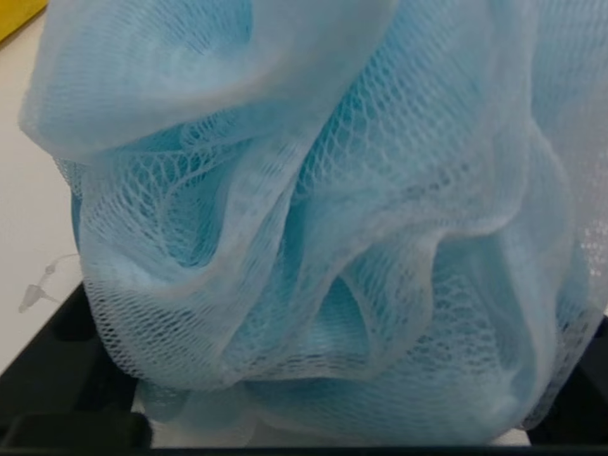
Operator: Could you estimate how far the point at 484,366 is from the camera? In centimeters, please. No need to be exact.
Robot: Maybe 7 cm.
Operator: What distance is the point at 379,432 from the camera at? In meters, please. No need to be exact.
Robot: It's roughly 0.07 m from the lens.
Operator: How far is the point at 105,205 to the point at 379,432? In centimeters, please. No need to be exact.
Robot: They're about 6 cm apart.
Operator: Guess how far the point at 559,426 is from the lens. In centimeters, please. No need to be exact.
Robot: Approximately 8 cm.
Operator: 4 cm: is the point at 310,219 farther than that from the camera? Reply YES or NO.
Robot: YES
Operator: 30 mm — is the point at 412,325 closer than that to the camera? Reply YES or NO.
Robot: NO
